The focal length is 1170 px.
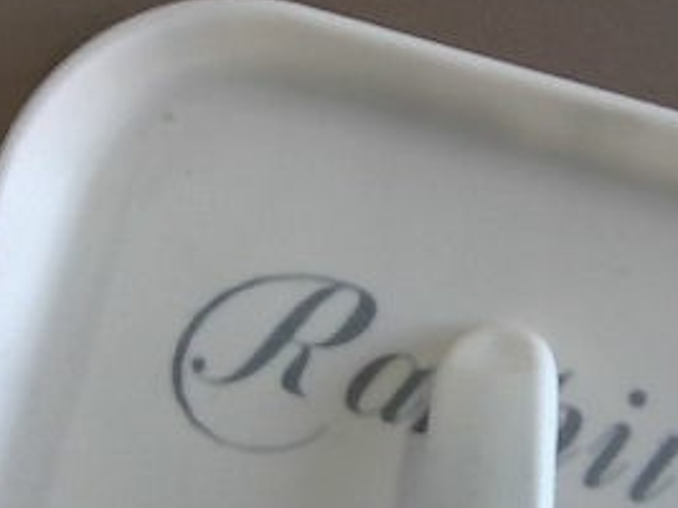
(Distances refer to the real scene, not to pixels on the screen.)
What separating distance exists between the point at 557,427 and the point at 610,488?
0.011 meters

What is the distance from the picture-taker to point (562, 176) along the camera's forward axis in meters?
0.167

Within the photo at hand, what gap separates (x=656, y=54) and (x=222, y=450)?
8.5cm

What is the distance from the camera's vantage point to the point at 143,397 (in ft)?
0.574

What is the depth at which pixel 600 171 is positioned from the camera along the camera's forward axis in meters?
0.165

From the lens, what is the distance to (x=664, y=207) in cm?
16.5

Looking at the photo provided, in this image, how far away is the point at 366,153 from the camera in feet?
0.557

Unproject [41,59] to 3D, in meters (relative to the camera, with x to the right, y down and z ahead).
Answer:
(-0.045, -0.029, 0.177)

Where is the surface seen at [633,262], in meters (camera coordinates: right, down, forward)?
(0.042, 0.001, 0.166)

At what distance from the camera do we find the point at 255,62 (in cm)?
16.7

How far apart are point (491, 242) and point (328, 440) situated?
0.037 m

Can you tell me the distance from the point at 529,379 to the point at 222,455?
4.6 centimetres

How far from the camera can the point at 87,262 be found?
0.569 feet

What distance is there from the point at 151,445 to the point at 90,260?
2.9 centimetres

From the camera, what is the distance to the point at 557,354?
168mm

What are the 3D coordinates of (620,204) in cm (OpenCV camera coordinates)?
(4.0, -0.7, 16.6)

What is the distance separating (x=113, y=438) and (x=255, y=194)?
0.136ft

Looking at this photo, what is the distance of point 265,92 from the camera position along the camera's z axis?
0.170 meters
